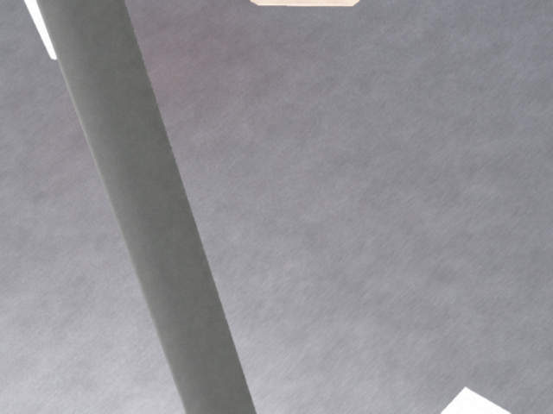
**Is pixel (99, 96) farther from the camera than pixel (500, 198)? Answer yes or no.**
No.

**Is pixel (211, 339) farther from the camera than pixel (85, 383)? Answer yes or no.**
No.

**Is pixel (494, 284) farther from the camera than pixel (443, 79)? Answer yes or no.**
No.

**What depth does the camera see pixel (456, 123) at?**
Approximately 2.45m.

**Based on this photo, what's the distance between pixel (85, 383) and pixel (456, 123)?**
Approximately 0.74m.

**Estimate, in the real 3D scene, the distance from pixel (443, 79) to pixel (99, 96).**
Approximately 1.77m.

